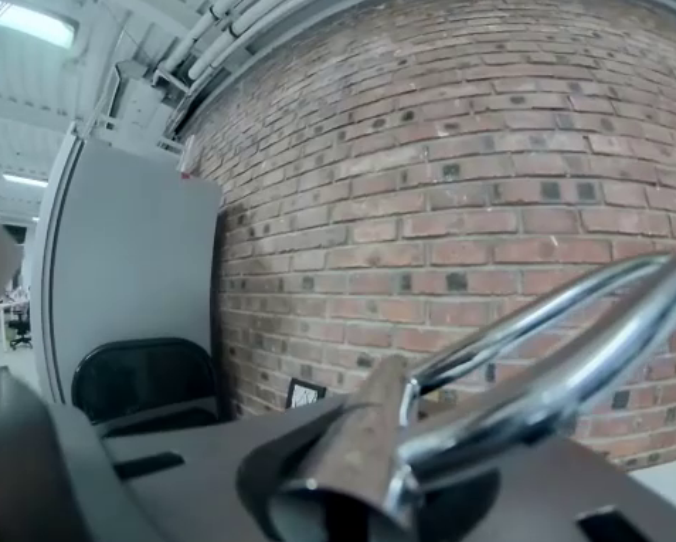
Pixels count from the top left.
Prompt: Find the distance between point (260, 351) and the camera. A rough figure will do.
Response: 0.64 metres

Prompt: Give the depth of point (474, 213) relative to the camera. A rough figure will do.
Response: 0.36 metres

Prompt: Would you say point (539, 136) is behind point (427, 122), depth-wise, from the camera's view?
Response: No

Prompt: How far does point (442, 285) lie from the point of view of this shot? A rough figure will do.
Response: 0.38 metres

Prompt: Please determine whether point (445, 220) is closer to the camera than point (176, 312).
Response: Yes

